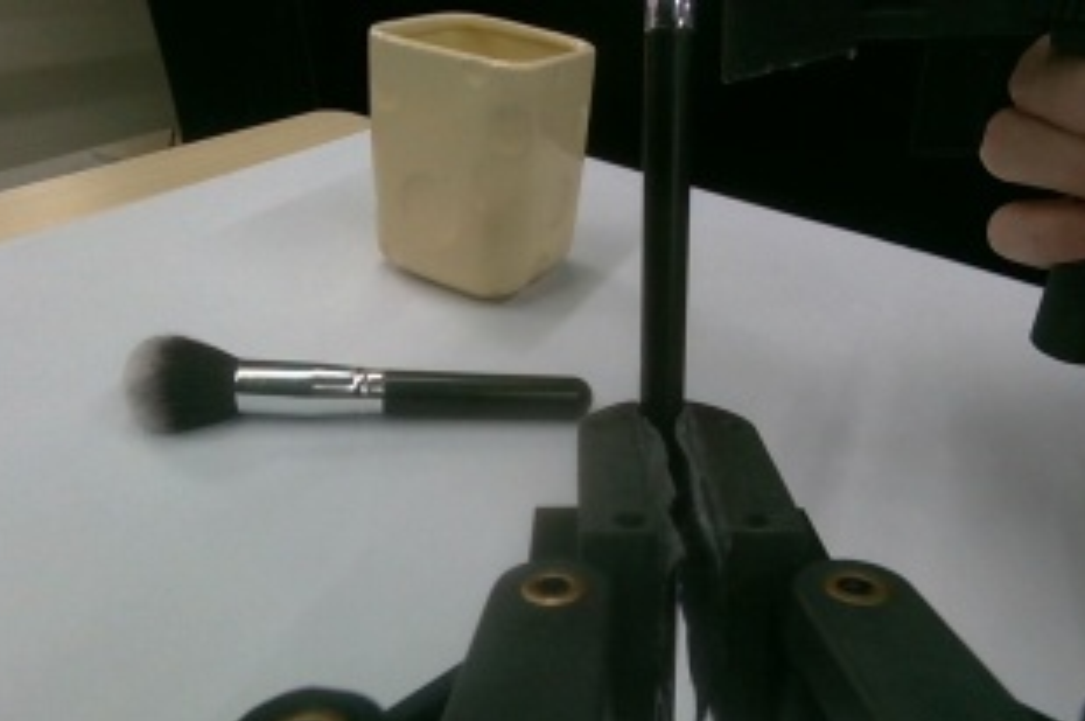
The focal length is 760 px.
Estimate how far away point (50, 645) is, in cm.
19.4
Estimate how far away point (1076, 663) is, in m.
0.238
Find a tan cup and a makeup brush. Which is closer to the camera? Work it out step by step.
Tan cup: at (481, 78), depth ≈ 29.9 cm
Makeup brush: at (194, 386), depth ≈ 25.8 cm
Comparison: 25.8 < 29.9
Answer: makeup brush
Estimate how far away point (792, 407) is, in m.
0.329
